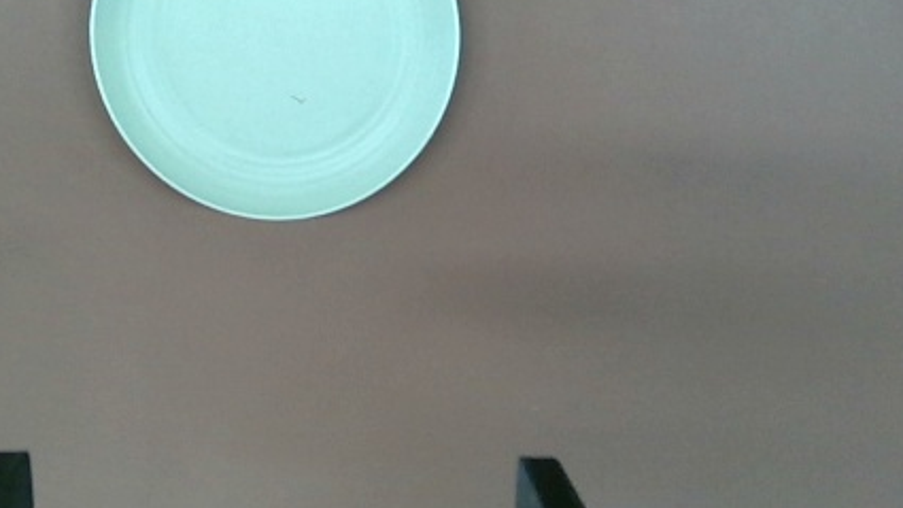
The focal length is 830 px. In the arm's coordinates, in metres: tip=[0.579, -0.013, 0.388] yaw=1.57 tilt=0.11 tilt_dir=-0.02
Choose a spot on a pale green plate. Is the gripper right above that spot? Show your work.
Pale green plate: pixel (277, 13)
Spot straight below the gripper: (314, 133)
Gap right in the image ≈ -0.023 m
Gap up in the image ≈ 0.077 m
Image right, in the arm's axes = (cos(yaw), sin(yaw)) = (cos(1.57), sin(1.57)) = (0.001, 1.000)
Image up, in the arm's axes = (-sin(yaw), cos(yaw)) = (-1.000, 0.001)
Move = gap right × image right + gap up × image up = -0.023 × (0.001, 1.000) + 0.077 × (-1.000, 0.001) = (-0.077, -0.023) m
Goal = tip + move = (0.579, -0.013) + (-0.077, -0.023) = (0.502, -0.036) m
Distance to move = √((-0.077)² + (-0.023)²) = 0.080 m
Lined up (within 0.02 m)? 0.080 ≥ 0.02, so no
